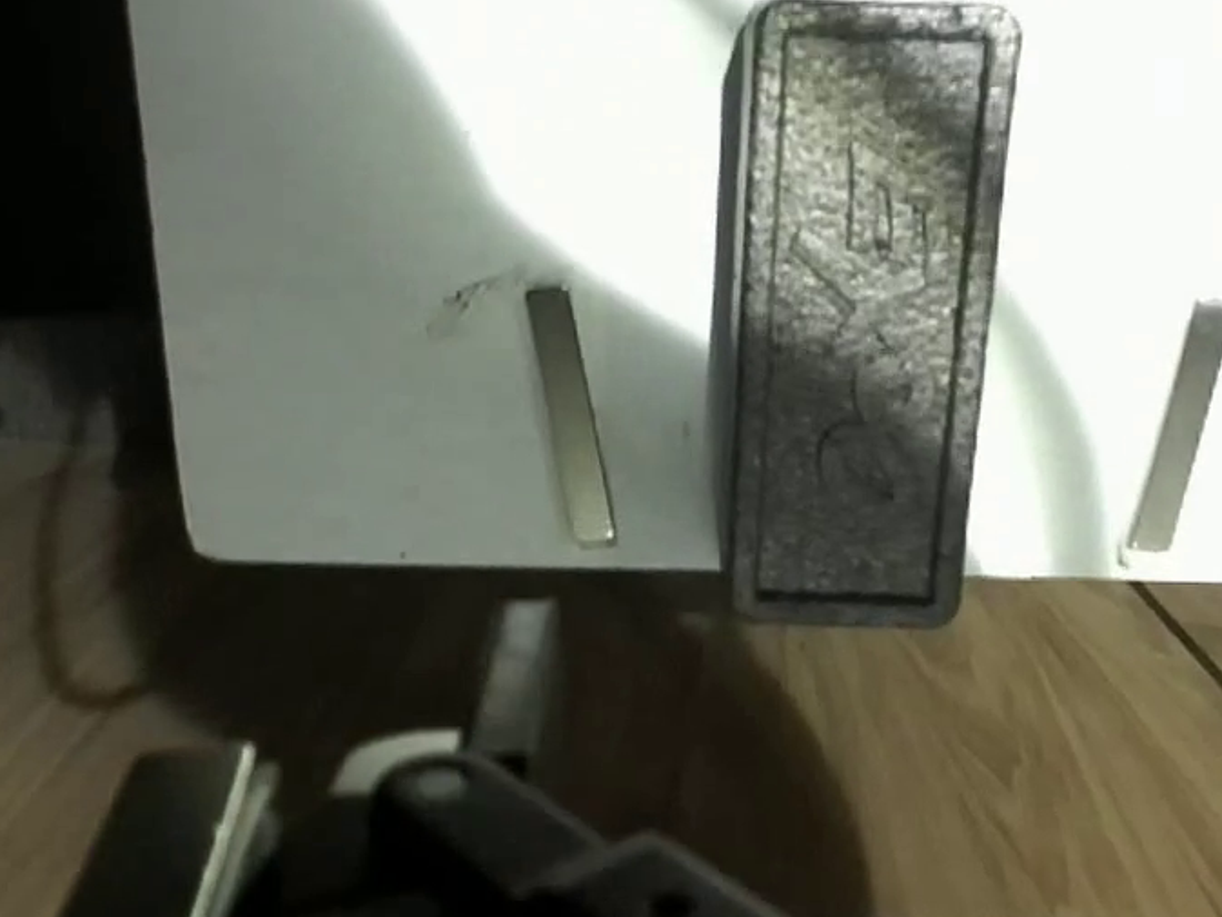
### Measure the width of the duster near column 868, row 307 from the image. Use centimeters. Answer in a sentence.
The width of the duster near column 868, row 307 is 6 cm.

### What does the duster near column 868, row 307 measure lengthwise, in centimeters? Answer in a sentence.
End to end, the duster near column 868, row 307 spans about 13 cm.

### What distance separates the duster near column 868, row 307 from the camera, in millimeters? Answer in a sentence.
The distance from the camera to the duster near column 868, row 307 is 273 mm.

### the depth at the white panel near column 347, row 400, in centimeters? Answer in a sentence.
Relative to the camera, the white panel near column 347, row 400 sits at a depth of 31 cm.

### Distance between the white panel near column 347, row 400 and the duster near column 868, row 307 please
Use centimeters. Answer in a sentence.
The actual distance between the white panel near column 347, row 400 and the duster near column 868, row 307 is close to 12 cm.

